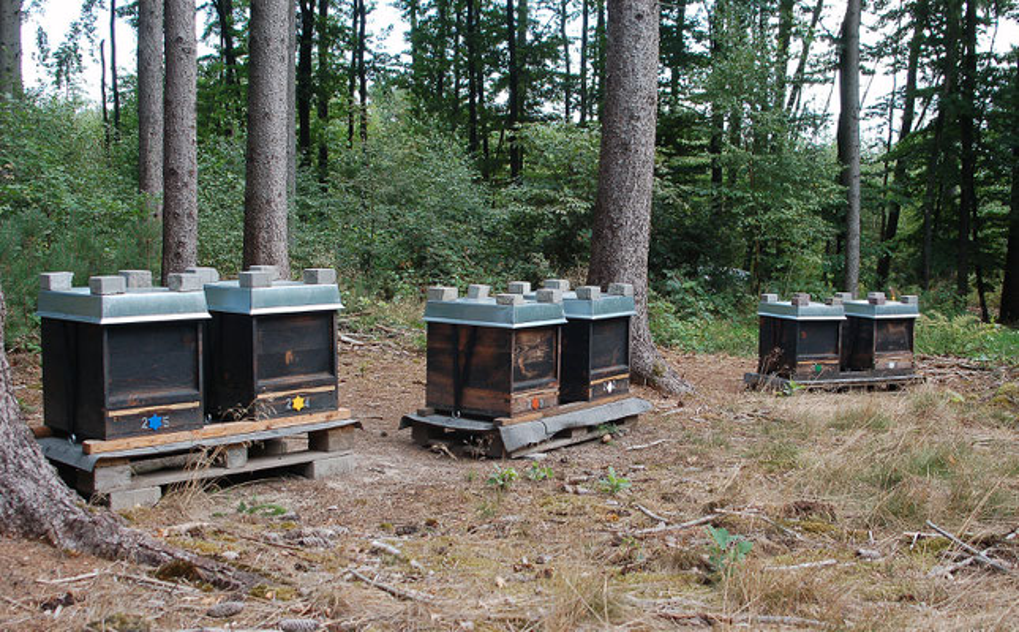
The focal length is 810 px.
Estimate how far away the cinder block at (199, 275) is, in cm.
582.8
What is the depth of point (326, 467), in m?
5.91
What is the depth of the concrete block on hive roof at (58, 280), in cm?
515.8
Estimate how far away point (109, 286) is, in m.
4.74
